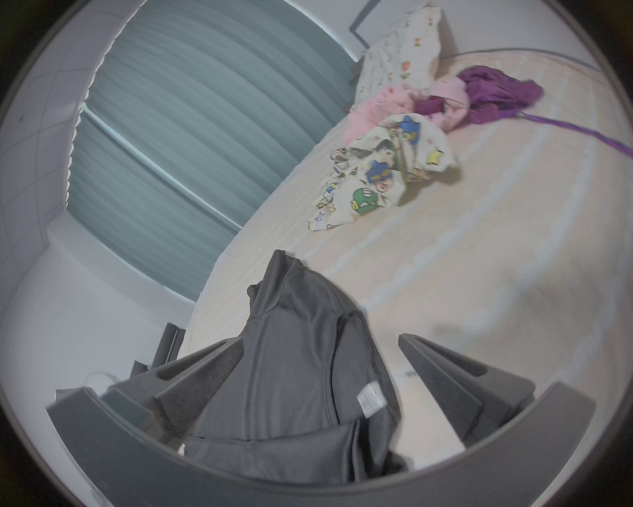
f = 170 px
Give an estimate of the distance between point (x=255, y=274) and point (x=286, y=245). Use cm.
13.9 centimeters.
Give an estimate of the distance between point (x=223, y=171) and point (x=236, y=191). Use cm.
21.6 centimeters.
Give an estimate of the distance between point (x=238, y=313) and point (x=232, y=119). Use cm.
145.4 centimeters.
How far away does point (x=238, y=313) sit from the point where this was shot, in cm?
41.4 centimeters.
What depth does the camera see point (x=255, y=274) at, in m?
0.476 meters.
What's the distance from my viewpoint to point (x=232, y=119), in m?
1.064 meters.
